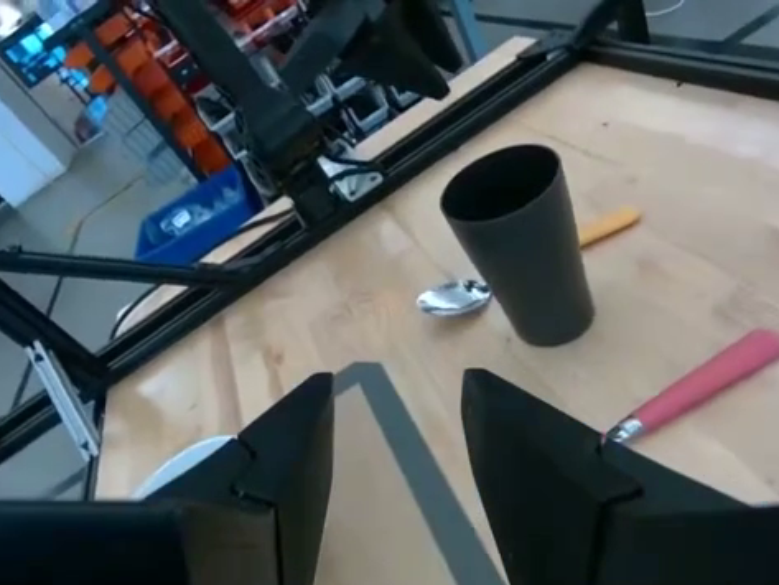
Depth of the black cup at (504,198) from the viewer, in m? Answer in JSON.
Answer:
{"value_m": 0.361}
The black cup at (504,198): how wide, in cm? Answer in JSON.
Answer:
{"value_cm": 6.6}
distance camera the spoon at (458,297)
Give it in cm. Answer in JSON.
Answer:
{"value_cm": 45.7}
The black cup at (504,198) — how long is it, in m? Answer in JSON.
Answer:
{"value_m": 0.140}
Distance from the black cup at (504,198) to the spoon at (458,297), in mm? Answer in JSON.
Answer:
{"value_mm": 117}
